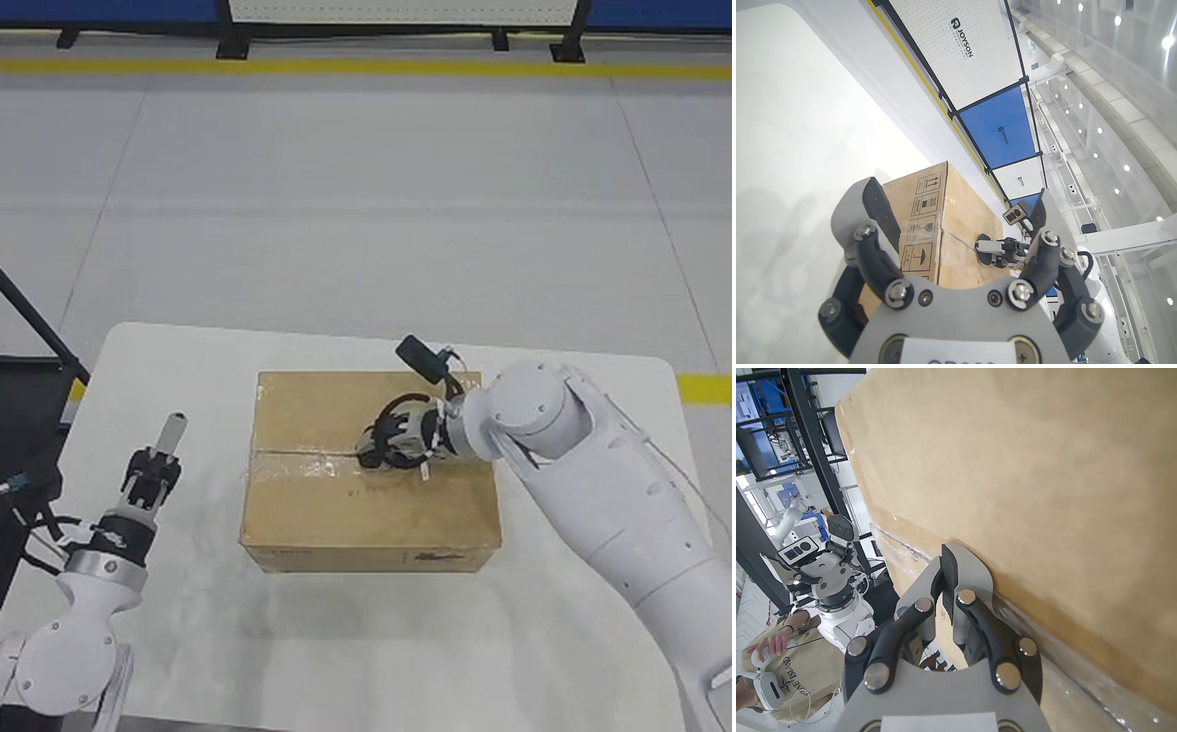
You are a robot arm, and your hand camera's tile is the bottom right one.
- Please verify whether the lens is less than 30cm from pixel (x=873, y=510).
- yep
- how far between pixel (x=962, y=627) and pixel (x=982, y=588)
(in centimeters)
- around 2.1cm
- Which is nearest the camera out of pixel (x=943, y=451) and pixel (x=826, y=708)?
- pixel (x=943, y=451)
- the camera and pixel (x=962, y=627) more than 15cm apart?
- nope
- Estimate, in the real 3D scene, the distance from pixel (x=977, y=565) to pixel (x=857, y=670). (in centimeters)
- around 6.5cm
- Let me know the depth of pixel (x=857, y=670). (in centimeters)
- around 6.0cm
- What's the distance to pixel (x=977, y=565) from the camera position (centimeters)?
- around 9.3cm
